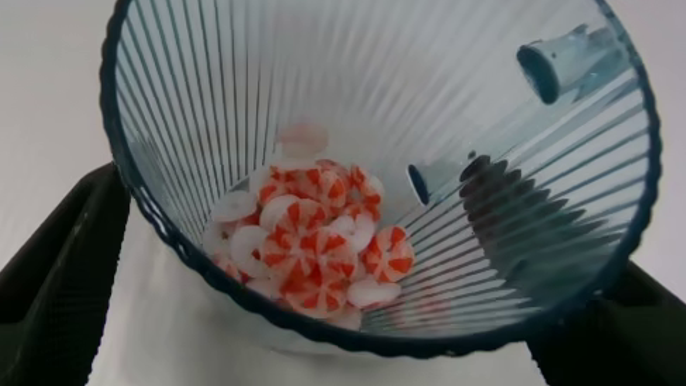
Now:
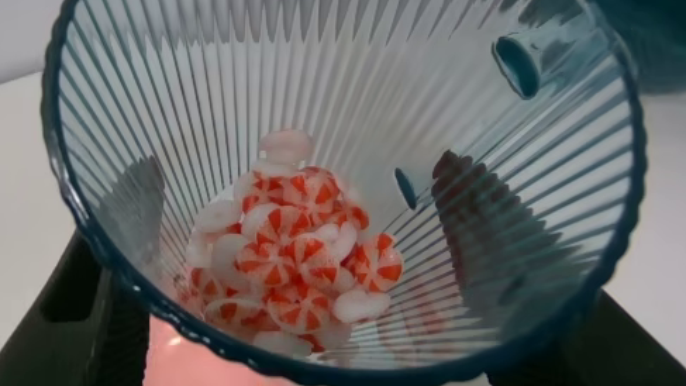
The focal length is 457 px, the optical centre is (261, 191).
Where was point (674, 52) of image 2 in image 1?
out of view
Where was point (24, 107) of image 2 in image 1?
out of view
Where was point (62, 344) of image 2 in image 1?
on the gripper
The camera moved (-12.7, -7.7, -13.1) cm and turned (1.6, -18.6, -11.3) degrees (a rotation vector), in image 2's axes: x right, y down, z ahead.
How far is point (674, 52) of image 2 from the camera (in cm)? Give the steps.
In image 1: out of view, so can't triangulate
Estimated depth ≈ 28.6 cm
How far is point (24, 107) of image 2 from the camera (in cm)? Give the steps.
In image 1: out of view, so can't triangulate
Estimated depth ≈ 45.0 cm
